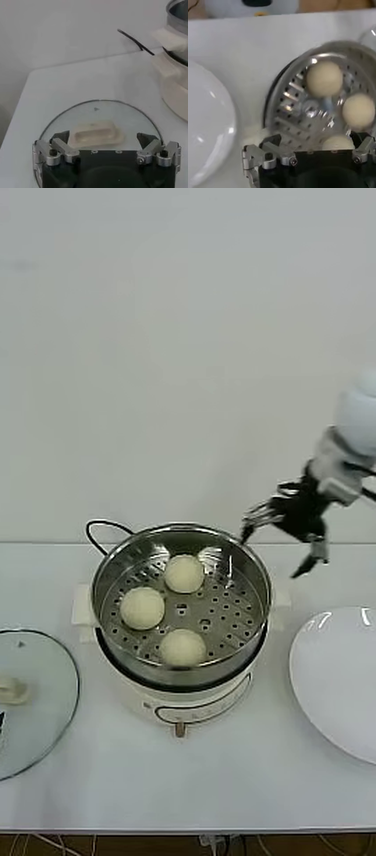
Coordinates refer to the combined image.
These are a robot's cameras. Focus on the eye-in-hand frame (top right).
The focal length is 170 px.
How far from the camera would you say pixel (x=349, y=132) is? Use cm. In camera coordinates, pixel (x=349, y=132) has a depth of 37.1 cm.
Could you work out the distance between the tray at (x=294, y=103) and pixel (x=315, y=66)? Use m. The actual distance between the tray at (x=294, y=103) and pixel (x=315, y=66) is close to 0.085 m.
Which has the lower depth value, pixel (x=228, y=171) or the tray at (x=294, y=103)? In the depth comparison of pixel (x=228, y=171) and the tray at (x=294, y=103), the closer one is the tray at (x=294, y=103).
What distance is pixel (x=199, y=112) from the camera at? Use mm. The estimated depth of pixel (x=199, y=112) from the camera is 442 mm.
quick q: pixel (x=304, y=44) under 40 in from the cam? yes
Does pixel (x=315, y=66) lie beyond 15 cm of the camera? yes
